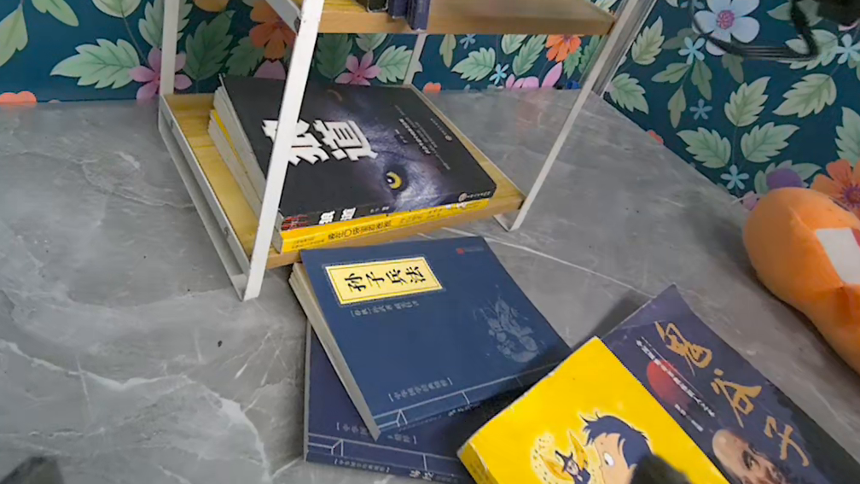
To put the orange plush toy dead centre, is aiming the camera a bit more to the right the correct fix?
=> yes
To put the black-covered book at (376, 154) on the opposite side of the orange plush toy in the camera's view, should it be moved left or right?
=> right
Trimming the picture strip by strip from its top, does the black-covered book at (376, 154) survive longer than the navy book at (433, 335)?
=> no
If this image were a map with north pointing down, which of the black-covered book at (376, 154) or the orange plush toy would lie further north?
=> the orange plush toy
